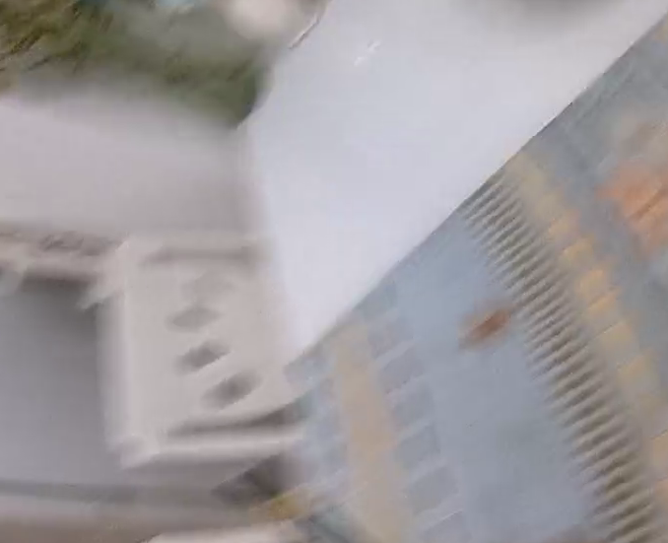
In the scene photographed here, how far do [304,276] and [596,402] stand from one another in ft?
1.322

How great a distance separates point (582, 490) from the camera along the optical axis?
358 mm

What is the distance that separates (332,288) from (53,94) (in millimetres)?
514

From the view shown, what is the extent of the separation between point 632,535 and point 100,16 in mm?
894

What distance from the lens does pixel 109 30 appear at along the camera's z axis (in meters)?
0.816

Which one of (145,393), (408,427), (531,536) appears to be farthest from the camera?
(145,393)

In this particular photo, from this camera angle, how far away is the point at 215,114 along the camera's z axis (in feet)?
3.138

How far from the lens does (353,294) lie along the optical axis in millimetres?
625

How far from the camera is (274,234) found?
0.790 m

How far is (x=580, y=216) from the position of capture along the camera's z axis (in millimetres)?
428

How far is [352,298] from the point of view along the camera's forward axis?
2.044 ft

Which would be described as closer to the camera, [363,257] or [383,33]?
[363,257]

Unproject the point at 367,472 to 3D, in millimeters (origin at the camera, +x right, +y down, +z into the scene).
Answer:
(33, 181, 530)

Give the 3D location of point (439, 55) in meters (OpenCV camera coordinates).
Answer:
(0.113, -0.232, 0.610)

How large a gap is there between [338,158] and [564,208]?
13.08 inches

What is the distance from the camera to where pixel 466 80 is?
569 millimetres

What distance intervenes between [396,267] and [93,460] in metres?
0.786

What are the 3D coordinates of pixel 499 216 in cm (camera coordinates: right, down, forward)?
(13.6, -5.0, 49.4)

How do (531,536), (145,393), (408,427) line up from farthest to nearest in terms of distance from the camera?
(145,393)
(408,427)
(531,536)

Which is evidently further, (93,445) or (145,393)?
(93,445)

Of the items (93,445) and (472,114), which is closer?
(472,114)

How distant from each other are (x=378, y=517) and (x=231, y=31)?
77.1cm

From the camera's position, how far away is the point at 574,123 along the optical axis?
1.481ft
